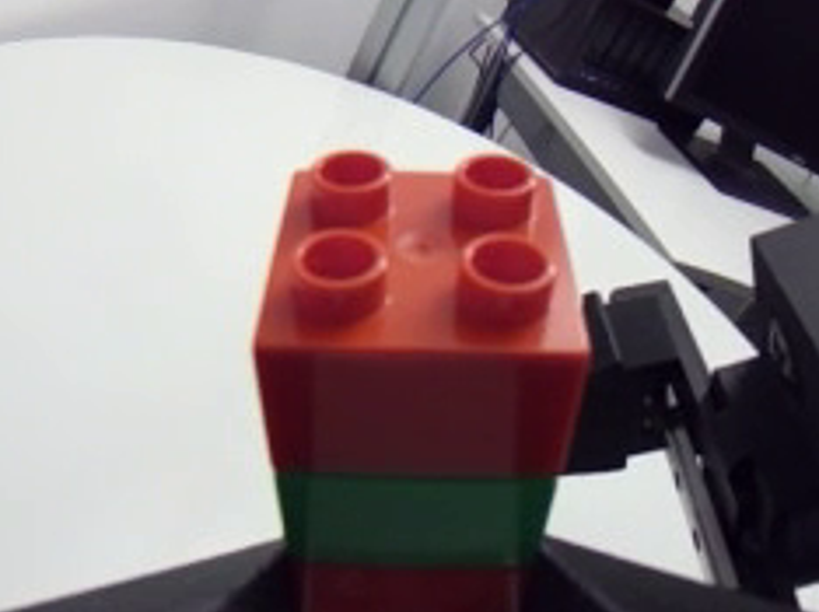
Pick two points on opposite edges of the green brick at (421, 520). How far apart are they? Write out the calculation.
Physical size ≈ 3.1 cm
Endpoints: (283, 516), (542, 524)
Size in the image = √((542 − 283)² + (524 − 516)²) = 259 px
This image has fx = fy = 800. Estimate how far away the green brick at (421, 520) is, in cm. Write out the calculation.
Distance = focal length × physical size / size in the image = 800 × 3.1 / 259 = 9.6 cm
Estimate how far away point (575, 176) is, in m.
1.160
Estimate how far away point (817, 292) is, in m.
0.145
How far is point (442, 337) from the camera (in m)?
0.076
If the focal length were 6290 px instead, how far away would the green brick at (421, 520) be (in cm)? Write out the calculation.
Distance = focal length × physical size / size in the image = 6290 × 3.1 / 259 = 75.3 cm
